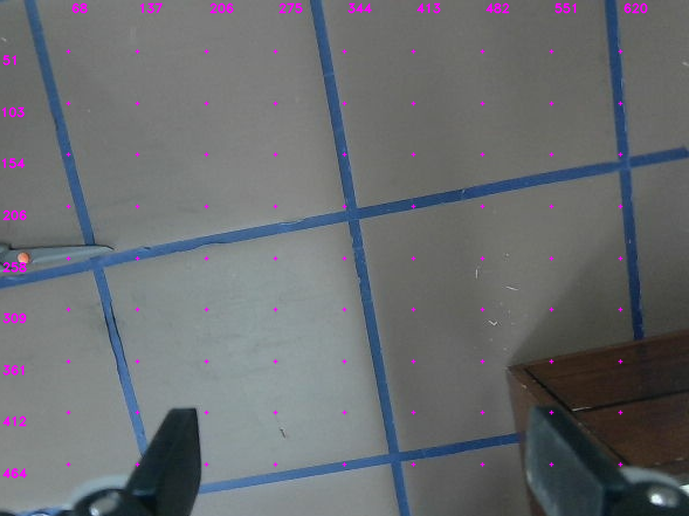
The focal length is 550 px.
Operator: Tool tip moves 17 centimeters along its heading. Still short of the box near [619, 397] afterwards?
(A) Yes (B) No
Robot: A
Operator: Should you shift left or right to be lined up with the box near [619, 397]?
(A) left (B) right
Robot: B
